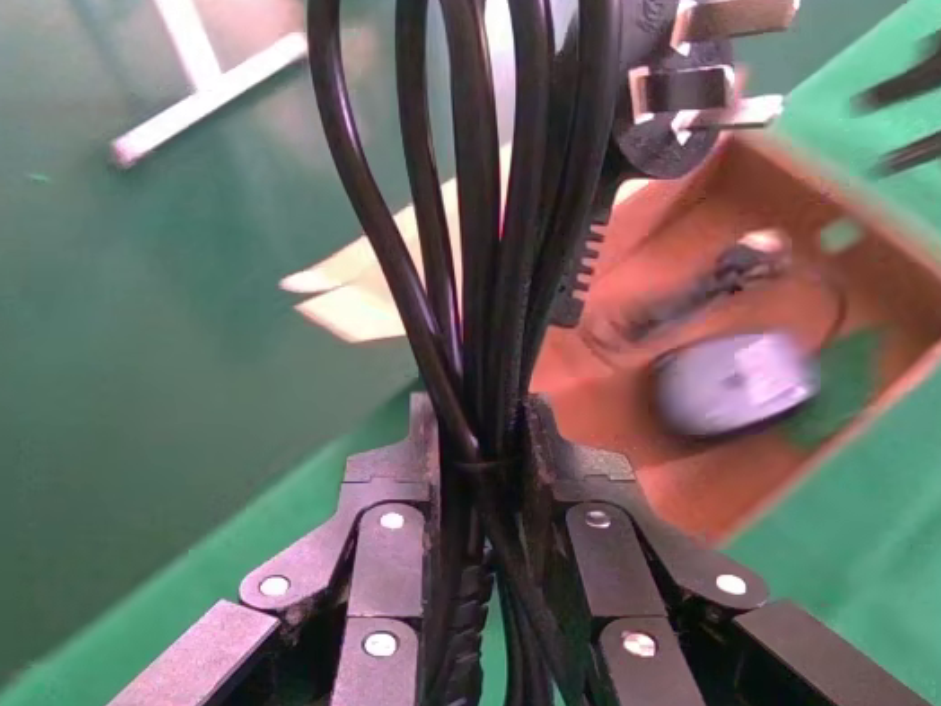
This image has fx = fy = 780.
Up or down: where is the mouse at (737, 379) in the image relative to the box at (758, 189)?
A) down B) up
A

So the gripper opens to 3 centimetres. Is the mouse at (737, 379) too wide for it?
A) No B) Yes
B

